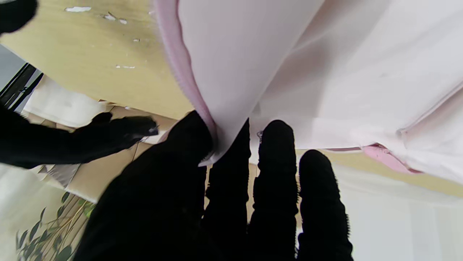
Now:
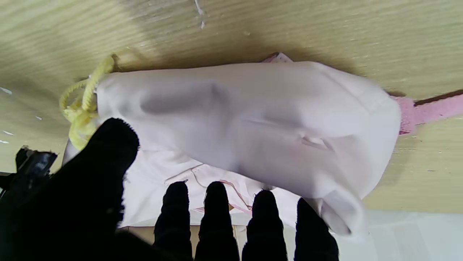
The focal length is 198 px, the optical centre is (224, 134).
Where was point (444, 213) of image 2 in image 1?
out of view
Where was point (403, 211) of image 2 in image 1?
[452, 194]
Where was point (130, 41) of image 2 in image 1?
out of view
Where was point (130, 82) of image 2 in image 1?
out of view
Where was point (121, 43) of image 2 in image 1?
out of view
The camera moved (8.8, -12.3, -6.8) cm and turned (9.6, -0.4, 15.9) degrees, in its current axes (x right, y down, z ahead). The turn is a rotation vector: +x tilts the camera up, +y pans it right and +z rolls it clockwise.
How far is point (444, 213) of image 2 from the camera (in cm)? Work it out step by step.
In image 1: out of view, so can't triangulate
Estimated depth ≈ 42.5 cm
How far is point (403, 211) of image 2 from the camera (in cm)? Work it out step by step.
In image 1: (452, 194)
Lens distortion: too large to triangulate
Estimated depth ≈ 44.9 cm
